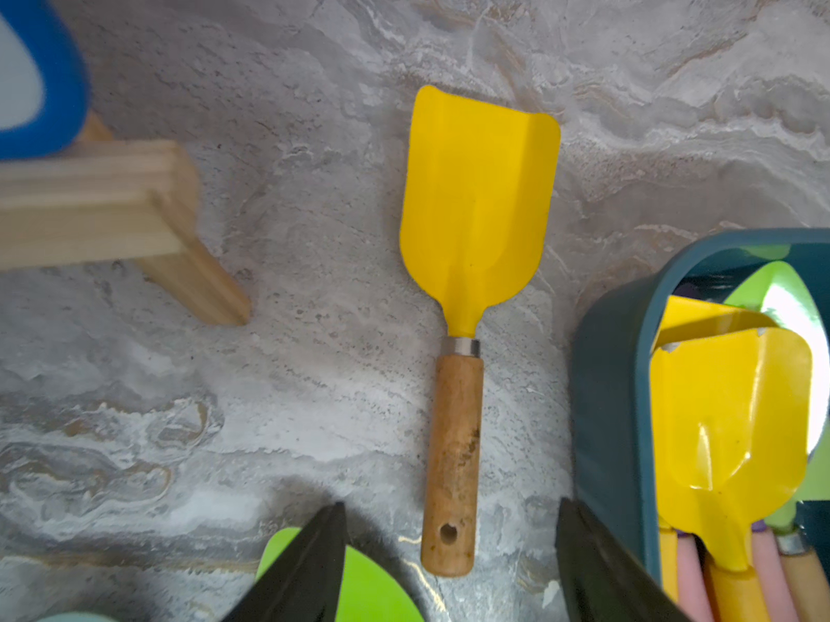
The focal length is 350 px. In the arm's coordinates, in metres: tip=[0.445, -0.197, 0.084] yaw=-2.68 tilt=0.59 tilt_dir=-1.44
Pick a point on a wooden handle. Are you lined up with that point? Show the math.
Wooden handle: pixel (455, 443)
Going straight down, the gripper lands at: (427, 462)
Gap right in the image ≈ 0.009 m
Gap up in the image ≈ 0.008 m
Image right, in the arm's axes = (cos(yaw), sin(yaw)) = (cos(-2.68), sin(-2.68)) = (-0.895, -0.445)
Image up, in the arm's axes = (-sin(yaw), cos(yaw)) = (0.445, -0.895)
Move = gap right · image right + gap up · image up = 0.009 · (-0.895, -0.445) + 0.008 · (0.445, -0.895) = (-0.004, -0.011) m
Target = tip + move = (0.445, -0.197) + (-0.004, -0.011) = (0.441, -0.208) m
Length of the move = √((-0.004)² + (-0.011)²) = 0.012 m
Lined up (within 0.02 m)? 0.012 < 0.02, so yes
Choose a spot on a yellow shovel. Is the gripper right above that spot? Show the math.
Yellow shovel: pixel (482, 150)
Going straight down, the gripper lands at: (427, 462)
Gap right in the image ≈ 0.025 m
Gap up in the image ≈ 0.127 m
Image right, in the arm's axes = (cos(yaw), sin(yaw)) = (cos(-2.68), sin(-2.68)) = (-0.895, -0.445)
Image up, in the arm's axes = (-sin(yaw), cos(yaw)) = (0.445, -0.895)
Move = gap right · image right + gap up · image up = 0.025 · (-0.895, -0.445) + 0.127 · (0.445, -0.895) = (0.034, -0.125) m
Target = tip + move = (0.445, -0.197) + (0.034, -0.125) = (0.479, -0.322) m
Length of the move = √(0.034² + (-0.125)²) = 0.130 m
Lined up (within 0.02 m)? 0.130 ≥ 0.02, so no
